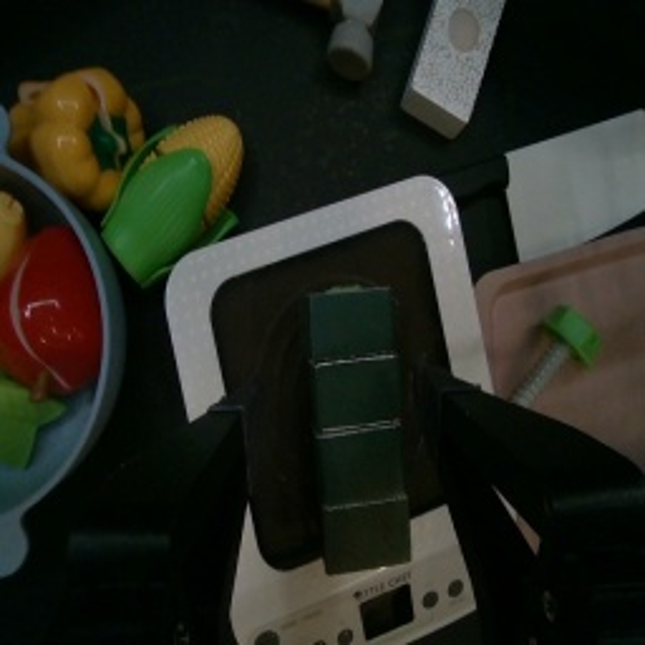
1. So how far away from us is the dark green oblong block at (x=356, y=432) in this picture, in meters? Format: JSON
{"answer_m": 0.17}
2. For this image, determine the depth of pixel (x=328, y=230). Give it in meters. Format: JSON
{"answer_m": 0.19}
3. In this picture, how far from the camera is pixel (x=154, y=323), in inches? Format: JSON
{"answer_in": 9}
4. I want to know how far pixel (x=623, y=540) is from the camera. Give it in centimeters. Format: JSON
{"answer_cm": 7}
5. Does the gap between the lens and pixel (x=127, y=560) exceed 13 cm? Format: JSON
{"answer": false}
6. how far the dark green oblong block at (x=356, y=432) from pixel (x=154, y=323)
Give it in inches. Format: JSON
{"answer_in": 5}
